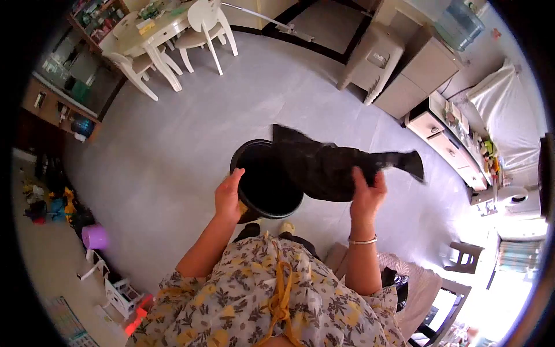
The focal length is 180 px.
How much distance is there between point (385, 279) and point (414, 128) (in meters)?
1.361

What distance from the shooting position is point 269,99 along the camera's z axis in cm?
142.4

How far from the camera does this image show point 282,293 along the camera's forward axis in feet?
0.571

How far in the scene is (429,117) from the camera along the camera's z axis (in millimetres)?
1100

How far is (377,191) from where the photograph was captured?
0.296 metres

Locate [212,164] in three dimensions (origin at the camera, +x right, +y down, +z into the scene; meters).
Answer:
(-0.532, -0.106, 1.285)

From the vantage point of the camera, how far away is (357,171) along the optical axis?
31.5 centimetres

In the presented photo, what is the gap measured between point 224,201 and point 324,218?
110.3 centimetres

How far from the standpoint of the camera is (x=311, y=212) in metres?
1.414

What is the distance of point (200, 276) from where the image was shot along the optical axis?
27.8 centimetres

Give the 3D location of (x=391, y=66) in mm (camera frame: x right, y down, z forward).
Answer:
(809, -831, 926)

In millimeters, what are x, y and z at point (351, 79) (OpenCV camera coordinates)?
(570, -812, 1209)

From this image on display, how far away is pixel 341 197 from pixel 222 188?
0.272 meters

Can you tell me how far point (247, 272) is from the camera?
0.228 meters

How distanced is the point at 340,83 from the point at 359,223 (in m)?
1.449

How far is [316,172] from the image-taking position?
0.389 meters

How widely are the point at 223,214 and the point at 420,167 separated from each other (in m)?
0.416

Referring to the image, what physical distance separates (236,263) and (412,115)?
5.687ft
